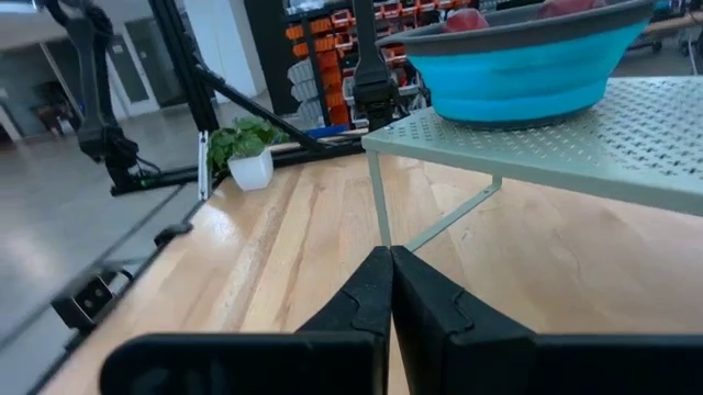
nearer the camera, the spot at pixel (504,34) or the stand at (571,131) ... spot at pixel (504,34)
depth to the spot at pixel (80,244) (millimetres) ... 2652
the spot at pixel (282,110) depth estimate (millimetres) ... 4483
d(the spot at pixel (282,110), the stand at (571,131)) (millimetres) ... 4481
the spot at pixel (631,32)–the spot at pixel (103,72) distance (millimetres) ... 896
